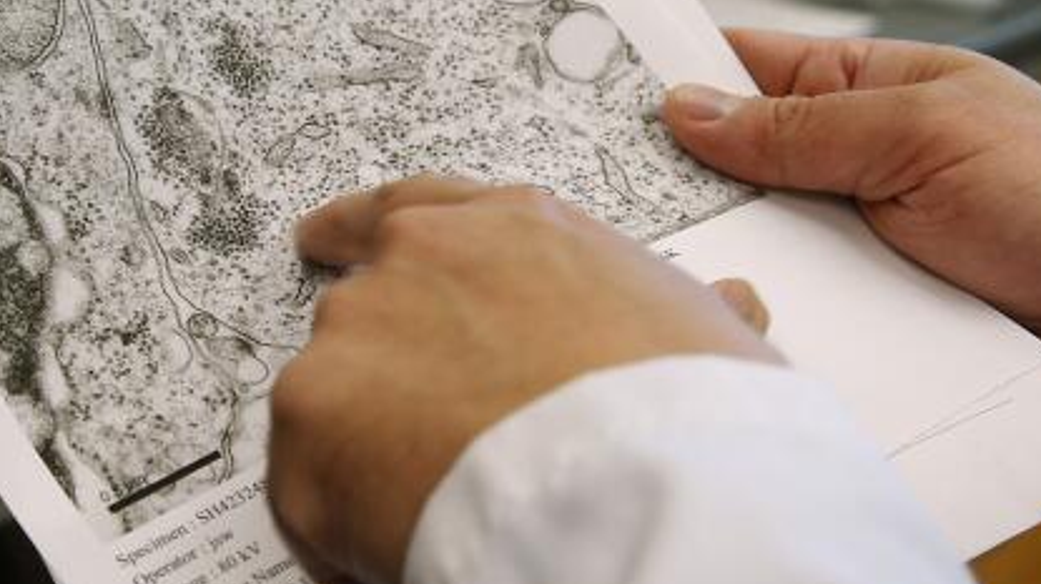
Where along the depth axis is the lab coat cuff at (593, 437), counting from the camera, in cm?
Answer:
~84.6 cm
